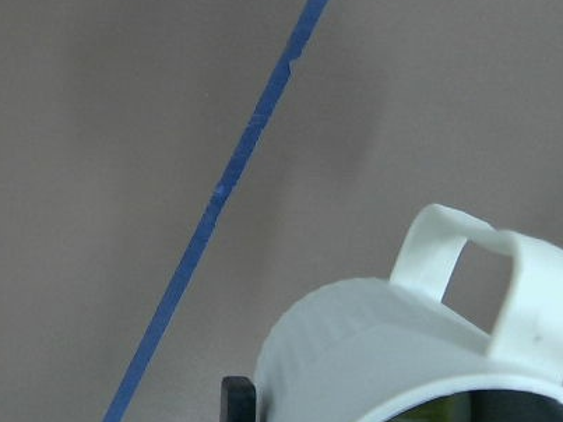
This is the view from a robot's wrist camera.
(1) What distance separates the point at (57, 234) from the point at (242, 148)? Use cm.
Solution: 11.7
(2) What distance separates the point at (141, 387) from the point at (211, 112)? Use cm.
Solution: 17.7
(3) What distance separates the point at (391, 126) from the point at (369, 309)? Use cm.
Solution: 19.5
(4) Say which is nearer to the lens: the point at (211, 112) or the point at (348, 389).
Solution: point at (348, 389)
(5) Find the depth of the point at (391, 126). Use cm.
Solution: 36.7
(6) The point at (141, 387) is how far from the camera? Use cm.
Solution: 40.2
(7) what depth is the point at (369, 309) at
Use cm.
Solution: 19.1
